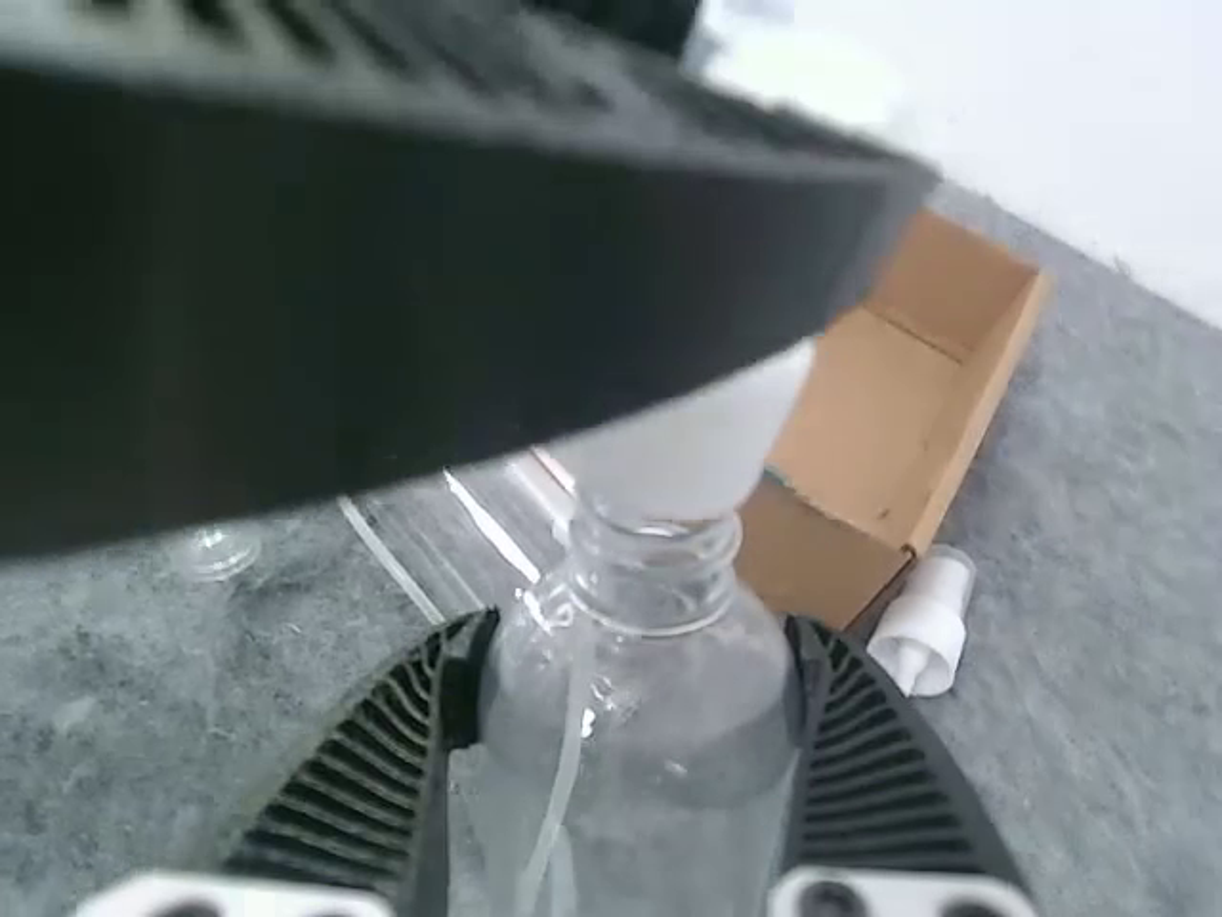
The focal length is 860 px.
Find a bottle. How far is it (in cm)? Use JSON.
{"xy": [642, 702], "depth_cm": 10.7}
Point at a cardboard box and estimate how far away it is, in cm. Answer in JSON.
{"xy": [913, 367], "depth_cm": 33.7}
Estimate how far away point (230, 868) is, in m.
0.078
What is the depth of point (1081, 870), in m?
0.227
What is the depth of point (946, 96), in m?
0.417
